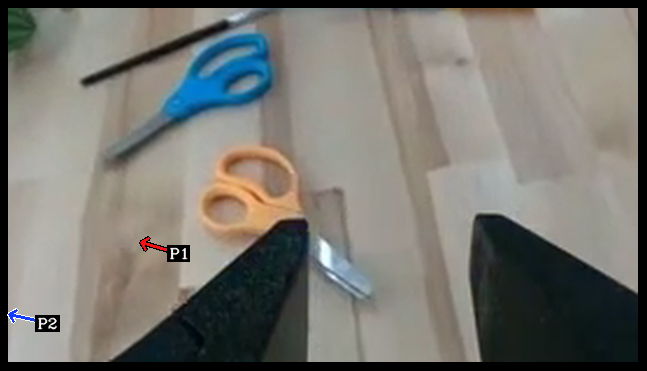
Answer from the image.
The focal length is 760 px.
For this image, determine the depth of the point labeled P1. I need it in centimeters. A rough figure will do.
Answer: I'd say 40 cm.
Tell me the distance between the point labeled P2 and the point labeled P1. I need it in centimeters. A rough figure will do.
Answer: Around 7 cm, point to point.
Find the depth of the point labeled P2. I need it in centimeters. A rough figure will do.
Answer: Roughly 39 cm from the viewpoint.
